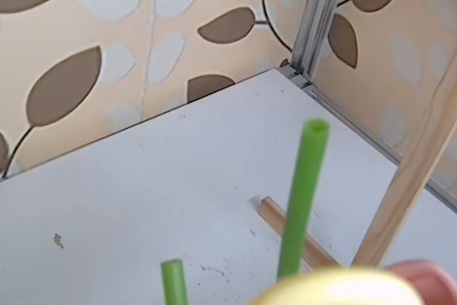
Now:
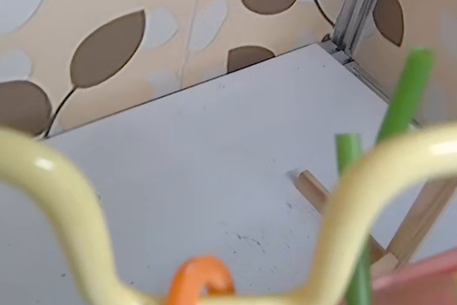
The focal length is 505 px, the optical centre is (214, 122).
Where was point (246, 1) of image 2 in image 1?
[202, 31]
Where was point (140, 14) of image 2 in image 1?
[95, 50]
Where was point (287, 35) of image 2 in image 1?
[246, 61]
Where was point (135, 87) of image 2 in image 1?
[95, 122]
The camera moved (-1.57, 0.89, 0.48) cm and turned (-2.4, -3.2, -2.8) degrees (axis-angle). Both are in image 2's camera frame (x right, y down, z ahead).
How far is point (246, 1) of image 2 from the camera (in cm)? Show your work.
In image 1: (202, 31)
Lens distortion: small, but non-square pixels can throw off triangulation
Depth by eye: about 69.1 cm
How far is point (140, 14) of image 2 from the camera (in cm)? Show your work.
In image 1: (95, 50)
Lens distortion: small, but non-square pixels can throw off triangulation
Depth by eye: about 59.8 cm
